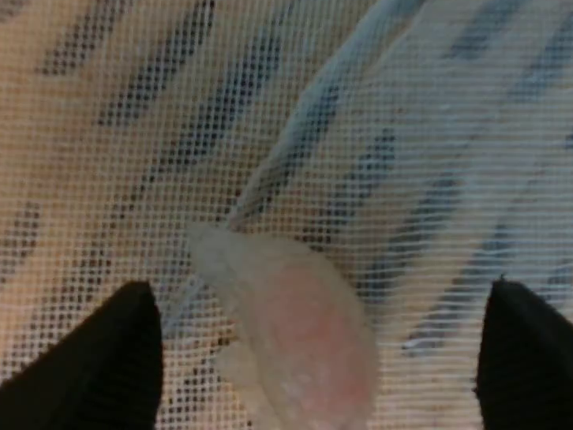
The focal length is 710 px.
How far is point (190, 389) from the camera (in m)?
0.132
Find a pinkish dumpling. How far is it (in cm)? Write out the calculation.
Position in the image: (297, 327)
Endpoints: (235, 338), (364, 308)
Size in pixels = √((364 - 235)² + (338 - 308)²) = 132 px
Real size ≈ 2.4 cm
Depth = focal length · real size / size in pixels = 710 · 2.4 / 132 = 12.9 cm
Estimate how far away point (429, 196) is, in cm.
13.5
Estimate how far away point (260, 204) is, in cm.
13.4
